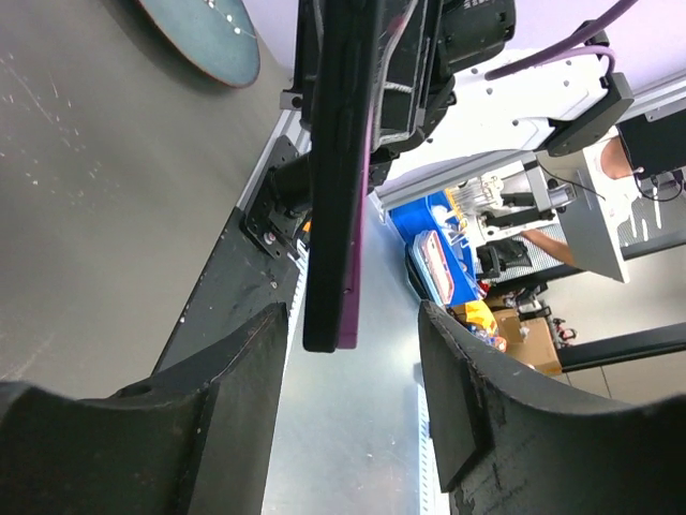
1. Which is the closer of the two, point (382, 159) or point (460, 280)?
point (382, 159)
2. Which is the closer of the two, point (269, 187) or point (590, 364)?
point (269, 187)
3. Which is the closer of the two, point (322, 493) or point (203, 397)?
point (203, 397)
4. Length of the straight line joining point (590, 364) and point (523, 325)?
The distance is about 683 millimeters.
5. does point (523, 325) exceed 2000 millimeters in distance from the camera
Yes.
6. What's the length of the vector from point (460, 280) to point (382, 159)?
Just about 632 millimeters.
